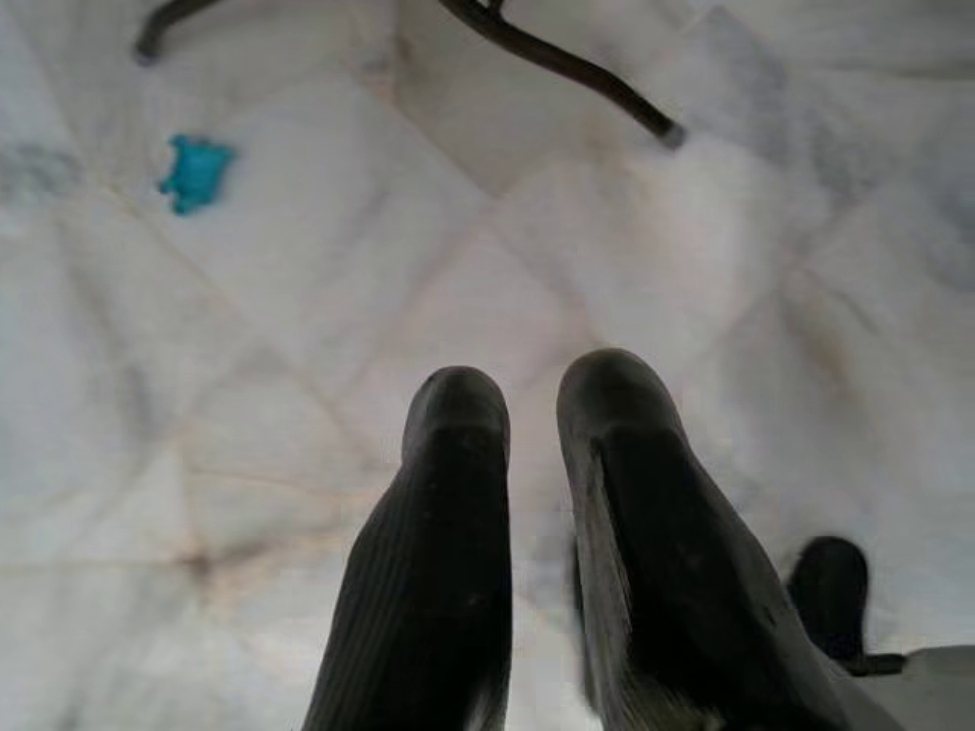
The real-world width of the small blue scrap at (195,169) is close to 6.9 cm.
